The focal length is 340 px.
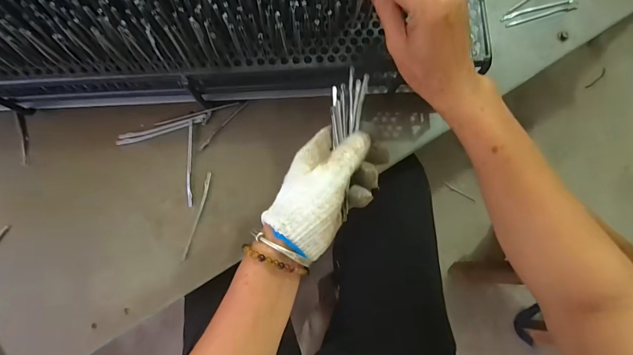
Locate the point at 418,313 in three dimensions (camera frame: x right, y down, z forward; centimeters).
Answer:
(16.1, 21.3, 54.0)

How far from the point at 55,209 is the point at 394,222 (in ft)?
1.544

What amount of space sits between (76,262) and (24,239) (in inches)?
2.69

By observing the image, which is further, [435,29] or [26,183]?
[26,183]

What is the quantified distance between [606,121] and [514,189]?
1.093m

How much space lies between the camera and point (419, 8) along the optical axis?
0.851 ft

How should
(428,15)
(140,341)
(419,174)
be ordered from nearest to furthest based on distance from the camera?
(428,15), (419,174), (140,341)

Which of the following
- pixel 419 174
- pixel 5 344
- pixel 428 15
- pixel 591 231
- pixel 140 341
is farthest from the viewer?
pixel 140 341

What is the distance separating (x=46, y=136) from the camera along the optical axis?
421 mm

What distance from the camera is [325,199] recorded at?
274 millimetres

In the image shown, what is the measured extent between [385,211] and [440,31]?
36.9 cm

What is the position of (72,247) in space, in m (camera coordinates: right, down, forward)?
(-0.287, 0.082, 0.406)

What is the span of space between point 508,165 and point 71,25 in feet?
1.317

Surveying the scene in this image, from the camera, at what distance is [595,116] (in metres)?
1.077

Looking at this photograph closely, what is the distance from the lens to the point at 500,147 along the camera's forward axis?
11.07 inches

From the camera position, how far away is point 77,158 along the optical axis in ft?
1.343

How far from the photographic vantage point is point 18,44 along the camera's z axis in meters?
0.319

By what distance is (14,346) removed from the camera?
38.9 cm

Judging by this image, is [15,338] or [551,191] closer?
[551,191]

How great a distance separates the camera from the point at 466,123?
0.282m

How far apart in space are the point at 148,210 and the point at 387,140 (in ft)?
0.984

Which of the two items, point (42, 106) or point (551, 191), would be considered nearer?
point (551, 191)

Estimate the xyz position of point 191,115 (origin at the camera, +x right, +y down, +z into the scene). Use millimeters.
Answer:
(-152, -76, 421)
